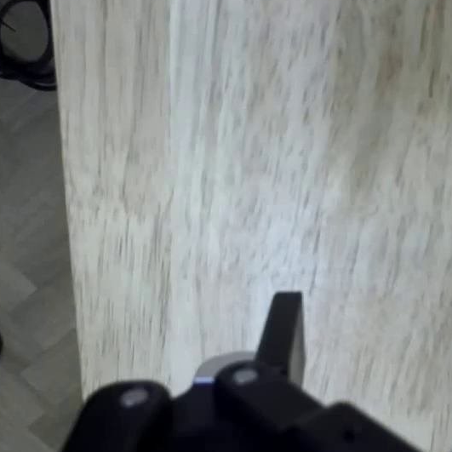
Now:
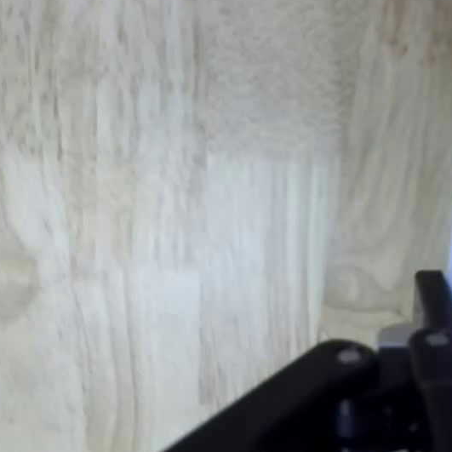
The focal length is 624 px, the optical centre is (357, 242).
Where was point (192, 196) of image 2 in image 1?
[442, 341]
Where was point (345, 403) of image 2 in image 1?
on the gripper
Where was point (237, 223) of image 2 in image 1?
out of view
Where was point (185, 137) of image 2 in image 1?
[446, 281]
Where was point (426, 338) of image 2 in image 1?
on the gripper
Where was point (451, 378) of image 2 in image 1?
on the gripper
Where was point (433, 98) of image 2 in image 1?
out of view
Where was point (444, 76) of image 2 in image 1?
out of view
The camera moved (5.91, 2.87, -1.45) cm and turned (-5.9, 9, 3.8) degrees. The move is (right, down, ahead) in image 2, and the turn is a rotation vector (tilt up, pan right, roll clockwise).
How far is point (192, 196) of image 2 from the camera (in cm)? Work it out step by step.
Match in image 1: (442, 341)
Lens distortion: small
Without the rotation = (442, 341) rotated by (5.9, -9, -3.8) degrees = (347, 273)
Parallax in x = 347 - 192 = 155 px
Pixels from centre = 347 - 357 = -10 px
Depth = (focal length * move right - pixels from centre * move ahead) / parallax = (624 * 5.91 - (-10) * (-1.45)) / 155 = (3687.84 - 14.5) / 155 = 3673.34 / 155 = 23.7 cm
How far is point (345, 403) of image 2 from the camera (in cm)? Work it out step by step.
Match in image 1: it moves with the camera, so can't triangulate
Estimated depth ≈ 11.2 cm
